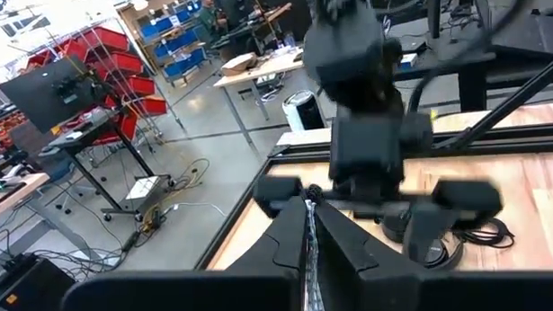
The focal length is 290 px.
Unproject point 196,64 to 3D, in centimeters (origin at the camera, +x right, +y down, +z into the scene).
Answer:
(-162.1, -184.7, 593.6)

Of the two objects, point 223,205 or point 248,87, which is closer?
point 223,205

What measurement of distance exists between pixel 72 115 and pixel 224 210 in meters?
1.64

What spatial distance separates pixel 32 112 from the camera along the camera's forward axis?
2462 mm

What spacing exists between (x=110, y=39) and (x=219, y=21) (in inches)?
63.54

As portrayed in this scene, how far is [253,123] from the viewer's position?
401.3 cm

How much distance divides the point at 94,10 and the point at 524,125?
5.58 m

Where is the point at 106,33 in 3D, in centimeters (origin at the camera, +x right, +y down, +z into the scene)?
(-246.4, -176.5, 424.8)

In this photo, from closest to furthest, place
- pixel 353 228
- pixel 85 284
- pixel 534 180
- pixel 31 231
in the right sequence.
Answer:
pixel 85 284 → pixel 353 228 → pixel 534 180 → pixel 31 231

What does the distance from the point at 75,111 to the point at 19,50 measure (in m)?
2.16

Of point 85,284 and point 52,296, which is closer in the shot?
point 85,284

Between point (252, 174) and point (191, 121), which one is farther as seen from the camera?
point (191, 121)

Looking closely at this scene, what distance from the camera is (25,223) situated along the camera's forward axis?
103.64 inches

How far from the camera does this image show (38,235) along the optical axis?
245.5 cm

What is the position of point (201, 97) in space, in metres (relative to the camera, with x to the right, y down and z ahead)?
(-1.444, -1.120, 5.671)

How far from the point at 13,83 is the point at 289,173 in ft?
9.15

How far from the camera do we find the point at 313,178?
79.4cm

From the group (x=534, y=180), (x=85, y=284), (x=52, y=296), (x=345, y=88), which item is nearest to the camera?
(x=85, y=284)

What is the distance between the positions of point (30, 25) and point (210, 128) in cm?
270.5

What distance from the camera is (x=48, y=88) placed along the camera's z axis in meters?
2.58

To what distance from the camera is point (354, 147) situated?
22.0 cm

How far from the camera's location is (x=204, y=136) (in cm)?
432.3

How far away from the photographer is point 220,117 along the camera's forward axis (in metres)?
4.66
